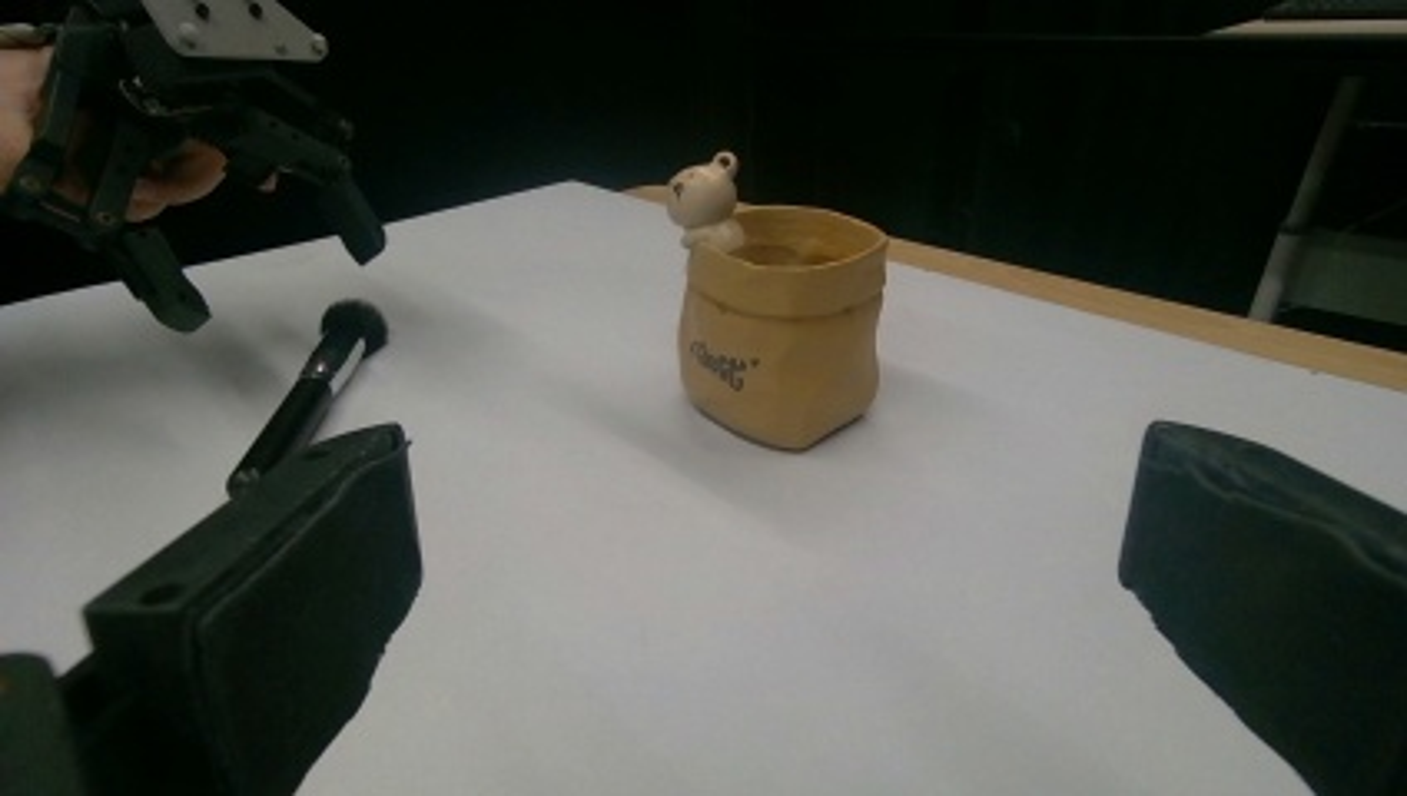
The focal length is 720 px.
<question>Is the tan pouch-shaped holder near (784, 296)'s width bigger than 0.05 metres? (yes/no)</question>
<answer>yes</answer>
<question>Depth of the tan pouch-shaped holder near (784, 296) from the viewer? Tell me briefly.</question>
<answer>Depth: 0.253 metres.</answer>
